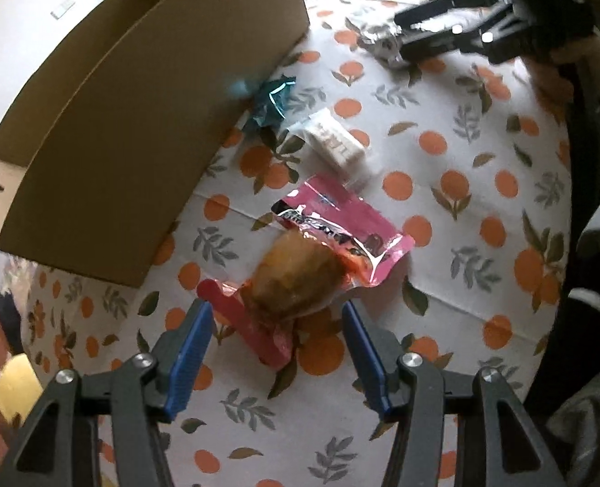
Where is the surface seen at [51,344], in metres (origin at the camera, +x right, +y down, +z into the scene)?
(-0.262, 0.113, 0.197)

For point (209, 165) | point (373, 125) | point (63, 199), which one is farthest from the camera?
point (209, 165)

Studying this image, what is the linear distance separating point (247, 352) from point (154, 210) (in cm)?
11.1

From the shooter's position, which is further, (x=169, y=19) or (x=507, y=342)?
(x=507, y=342)

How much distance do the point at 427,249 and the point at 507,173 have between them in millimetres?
87

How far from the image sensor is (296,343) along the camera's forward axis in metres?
0.155

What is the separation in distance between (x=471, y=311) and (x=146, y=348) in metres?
0.217

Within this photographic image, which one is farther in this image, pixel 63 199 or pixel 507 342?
pixel 507 342

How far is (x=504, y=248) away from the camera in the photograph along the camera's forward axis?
0.461ft

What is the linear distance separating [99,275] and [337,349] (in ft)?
0.503

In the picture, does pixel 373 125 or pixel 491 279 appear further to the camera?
pixel 373 125

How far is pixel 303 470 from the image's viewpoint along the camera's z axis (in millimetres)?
130

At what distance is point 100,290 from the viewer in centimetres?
19.7

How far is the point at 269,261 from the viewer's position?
0.456 ft

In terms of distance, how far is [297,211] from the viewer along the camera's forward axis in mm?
165

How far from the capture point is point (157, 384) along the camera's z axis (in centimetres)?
6.6

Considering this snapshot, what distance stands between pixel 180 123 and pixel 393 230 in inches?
5.83

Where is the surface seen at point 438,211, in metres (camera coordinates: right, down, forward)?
(0.085, -0.019, 0.158)

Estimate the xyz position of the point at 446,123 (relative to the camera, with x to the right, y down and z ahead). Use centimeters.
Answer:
(10.9, -8.6, 17.1)

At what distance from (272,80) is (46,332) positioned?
355 millimetres

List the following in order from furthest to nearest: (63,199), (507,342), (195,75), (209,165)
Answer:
(209,165)
(195,75)
(507,342)
(63,199)

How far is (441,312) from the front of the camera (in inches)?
5.57

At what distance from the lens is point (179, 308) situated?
17.6 cm
